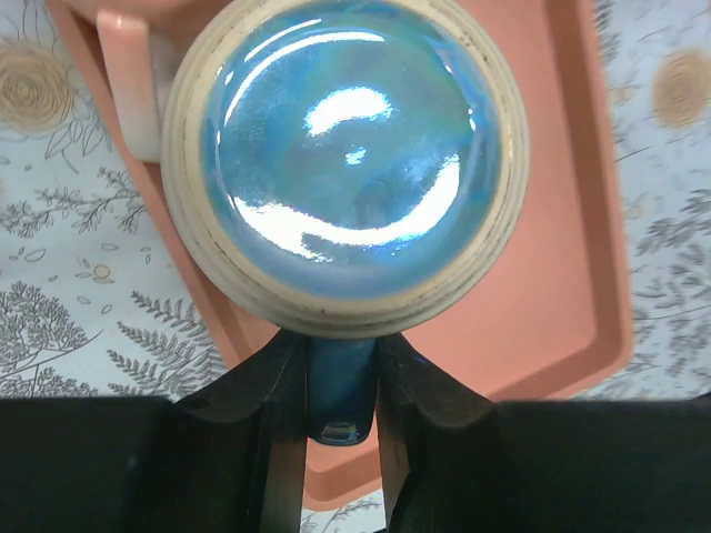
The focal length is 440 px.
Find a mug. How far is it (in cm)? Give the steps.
Location: (344, 149)
Opposite edges: (190, 252), (498, 50)
Size in pixels = √((498 − 190)² + (252 − 50)²) = 368 px
True size ≈ 8.3 cm
Distance = focal length × true size ÷ size in pixels = 440 × 8.3 ÷ 368 = 9.9 cm
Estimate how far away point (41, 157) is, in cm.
21.1
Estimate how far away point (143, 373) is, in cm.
24.9
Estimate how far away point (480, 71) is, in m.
0.096
